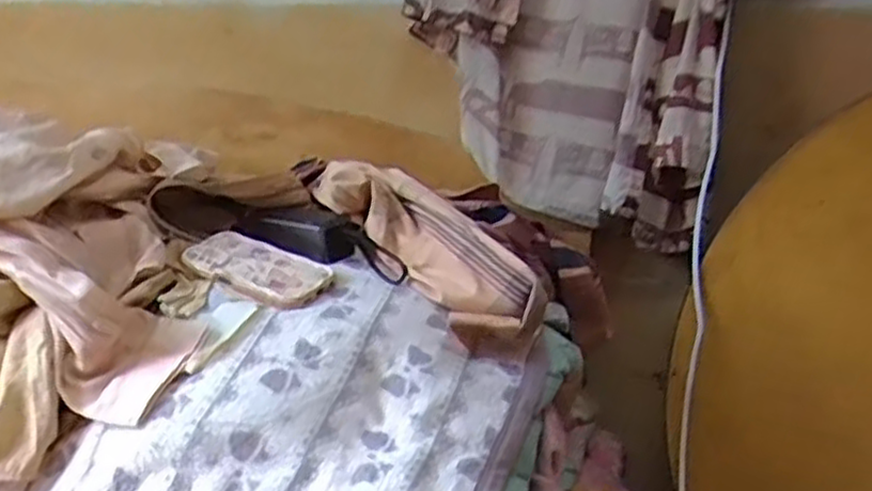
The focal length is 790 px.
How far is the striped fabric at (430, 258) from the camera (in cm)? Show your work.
Endpoints: (326, 164), (528, 325)
True size ~ 28.7 cm
Size in the image = sqrt((528 - 326)**2 + (325 - 164)**2) = 258 px
Distance from the camera = focal length * true size / size in the image = 790 * 28.7 / 258 = 87.9 cm
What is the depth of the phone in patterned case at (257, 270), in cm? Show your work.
Endpoints: (190, 246), (318, 293)
True size ~ 14.8 cm
Size in the image = sqrt((318 - 190)**2 + (293 - 246)**2) = 136 px
Distance from the camera = focal length * true size / size in the image = 790 * 14.8 / 136 = 86.0 cm
